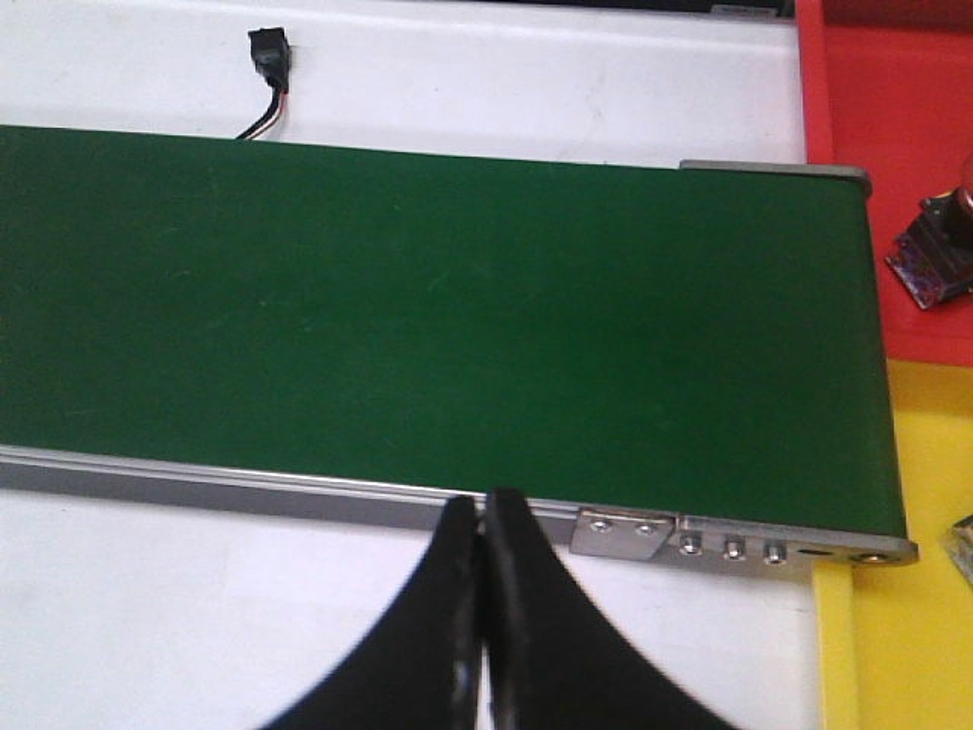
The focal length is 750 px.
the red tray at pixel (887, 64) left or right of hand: right
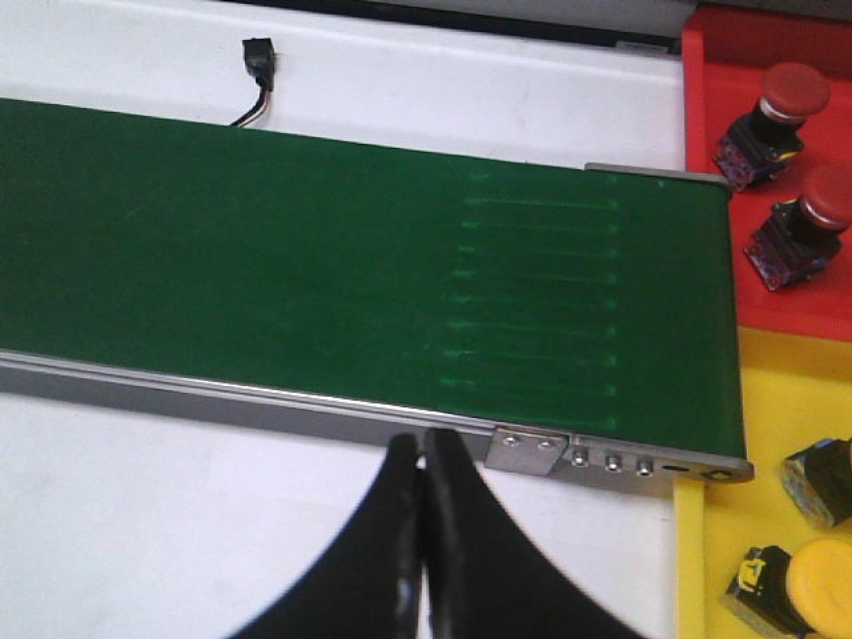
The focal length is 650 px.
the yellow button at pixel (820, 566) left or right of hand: right
